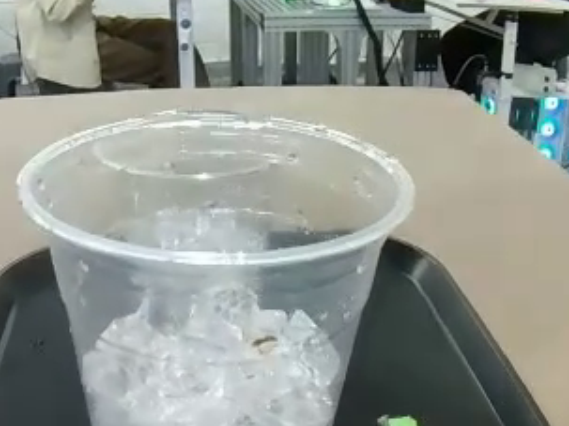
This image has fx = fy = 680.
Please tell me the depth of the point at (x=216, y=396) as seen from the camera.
about 140 mm
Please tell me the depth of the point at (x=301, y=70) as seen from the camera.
about 2627 mm
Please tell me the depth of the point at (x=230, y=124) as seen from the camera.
about 198 mm
